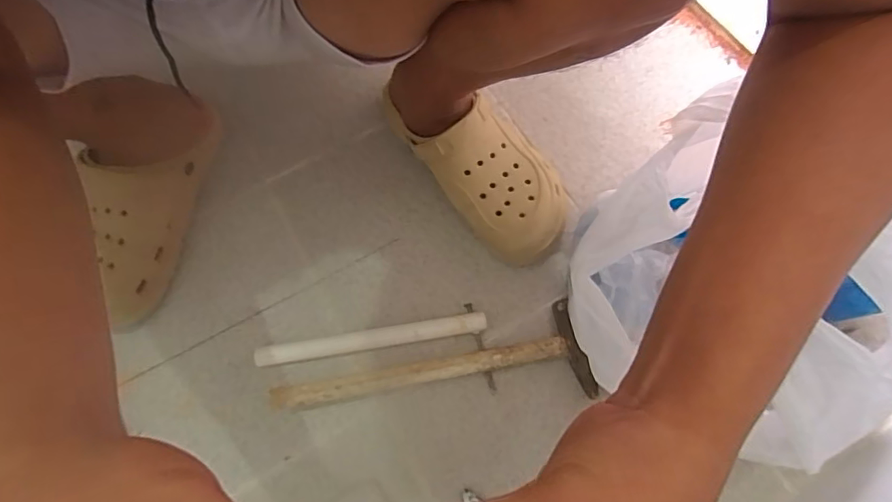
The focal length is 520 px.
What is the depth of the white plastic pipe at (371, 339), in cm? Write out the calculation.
Endpoints: (253, 358), (487, 320)
Physical size ≈ 24.7 cm
Size in the image = √((487 − 253)² + (358 − 320)²) = 237 px
Distance = focal length × physical size ÷ size in the image = 520 × 24.7 ÷ 237 = 54.2 cm
